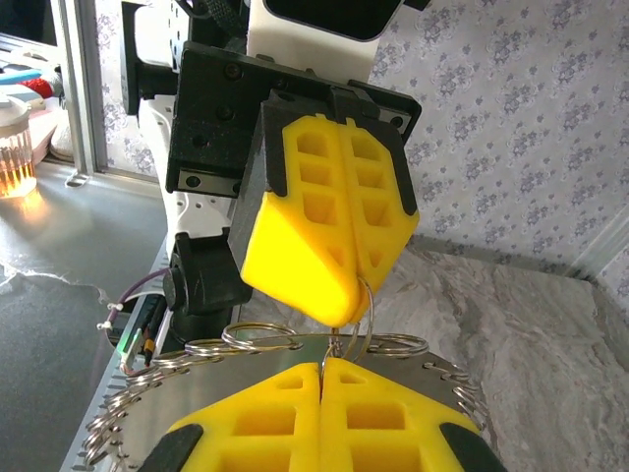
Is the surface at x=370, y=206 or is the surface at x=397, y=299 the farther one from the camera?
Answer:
The surface at x=397, y=299.
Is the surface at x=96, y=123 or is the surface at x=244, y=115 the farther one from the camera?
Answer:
The surface at x=96, y=123.
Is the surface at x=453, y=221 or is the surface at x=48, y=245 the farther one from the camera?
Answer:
The surface at x=453, y=221.
